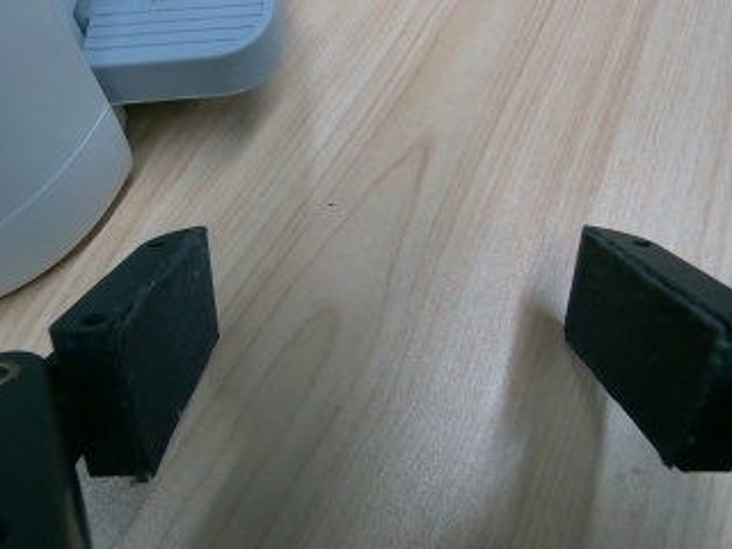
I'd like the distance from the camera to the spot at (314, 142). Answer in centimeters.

12 cm

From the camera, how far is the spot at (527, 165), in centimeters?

12 cm

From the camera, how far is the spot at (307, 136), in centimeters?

12 cm

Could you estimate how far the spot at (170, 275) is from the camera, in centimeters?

8 cm

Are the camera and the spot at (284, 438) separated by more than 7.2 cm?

yes

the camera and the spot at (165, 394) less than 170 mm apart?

yes

